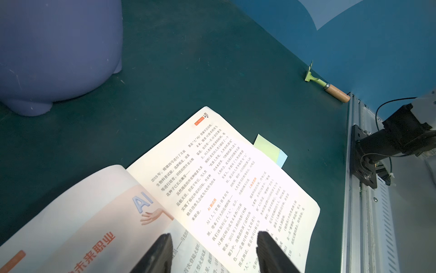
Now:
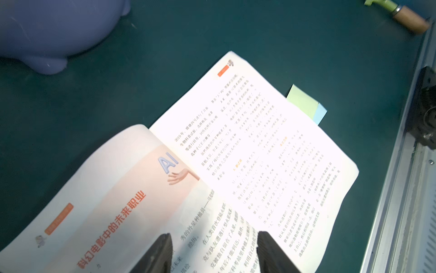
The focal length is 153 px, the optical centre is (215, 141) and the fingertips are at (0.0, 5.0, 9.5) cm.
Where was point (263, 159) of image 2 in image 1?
[236, 198]
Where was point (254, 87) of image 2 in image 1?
[226, 135]
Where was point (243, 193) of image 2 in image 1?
[217, 234]
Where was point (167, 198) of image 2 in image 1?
[138, 240]
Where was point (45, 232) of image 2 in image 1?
out of view
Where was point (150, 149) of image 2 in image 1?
[126, 188]
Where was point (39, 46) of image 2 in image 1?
[29, 92]
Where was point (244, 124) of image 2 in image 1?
[217, 165]
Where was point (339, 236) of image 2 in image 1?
out of view
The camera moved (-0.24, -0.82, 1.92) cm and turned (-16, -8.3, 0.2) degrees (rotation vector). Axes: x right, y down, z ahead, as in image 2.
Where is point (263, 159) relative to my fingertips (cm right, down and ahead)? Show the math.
Same point in image 1: (236, 198)
Lens distortion: small
Without the rotation = (236, 198) rotated by (16, 8.3, -0.2) degrees = (257, 154)
Disparity in x = 257 - 263 = -6 px, too small to triangulate
Depth by eye: about 19.6 cm
Right of the camera: about 6.1 cm
Down from the camera: about 2.1 cm
Offset = (right, down, depth) - fingertips = (6.1, 2.1, 19.6) - (0.0, 5.0, 9.5) = (6.1, -2.9, 10.1) cm
Would the fingertips close on that exact spot? no
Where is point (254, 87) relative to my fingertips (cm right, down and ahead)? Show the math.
Same point in image 1: (226, 135)
Lens distortion: small
Without the rotation = (226, 135) rotated by (16, 8.3, -0.2) degrees = (250, 90)
Disparity in x = 250 - 254 = -4 px, too small to triangulate
Depth by eye: about 21.9 cm
Right of the camera: about 5.5 cm
Down from the camera: about -7.3 cm
Offset = (right, down, depth) - fingertips = (5.5, -7.3, 21.9) - (0.0, 5.0, 9.5) = (5.5, -12.3, 12.4) cm
Would the fingertips close on that exact spot? no
